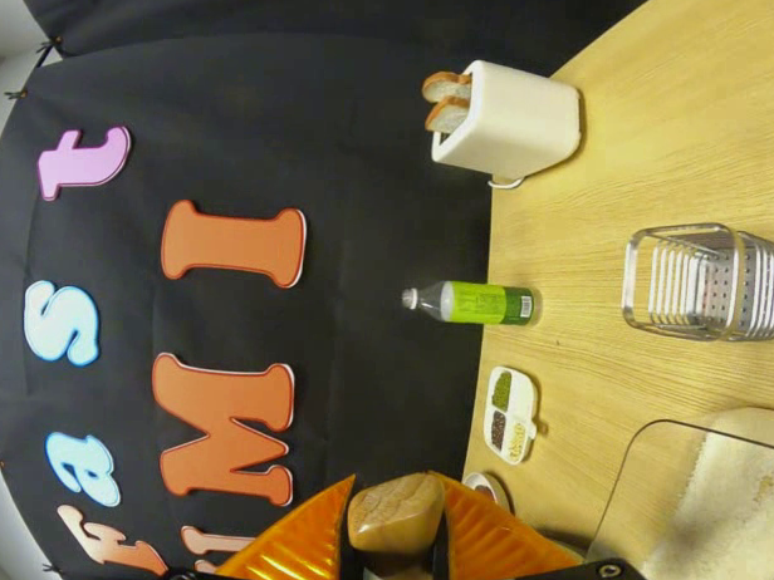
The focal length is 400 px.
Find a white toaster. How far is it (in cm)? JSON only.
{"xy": [510, 133], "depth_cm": 43.2}
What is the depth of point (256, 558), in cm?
7.1
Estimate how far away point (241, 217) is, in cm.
75.1
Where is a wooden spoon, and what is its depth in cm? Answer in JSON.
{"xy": [395, 522], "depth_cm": 8.2}
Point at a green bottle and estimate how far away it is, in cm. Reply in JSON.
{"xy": [475, 303], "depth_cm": 54.8}
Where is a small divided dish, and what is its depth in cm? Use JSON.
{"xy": [510, 416], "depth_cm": 60.8}
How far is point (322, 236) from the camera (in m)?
0.778
